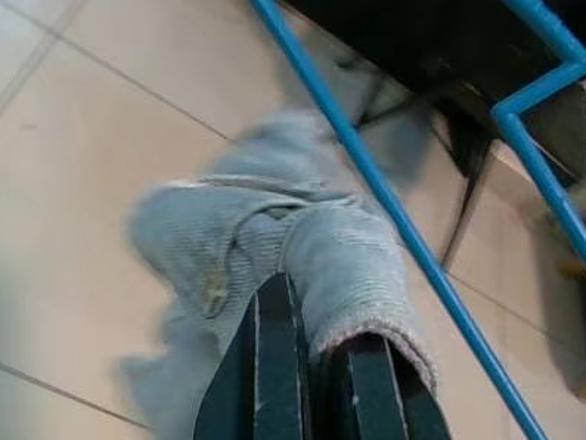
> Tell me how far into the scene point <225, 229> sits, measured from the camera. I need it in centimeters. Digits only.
13.4
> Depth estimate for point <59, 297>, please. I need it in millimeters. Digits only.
828
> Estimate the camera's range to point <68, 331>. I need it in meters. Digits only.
0.826
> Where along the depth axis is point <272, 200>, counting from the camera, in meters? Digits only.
0.133
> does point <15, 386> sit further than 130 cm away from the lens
no
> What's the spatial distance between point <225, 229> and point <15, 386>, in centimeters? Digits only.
76.0
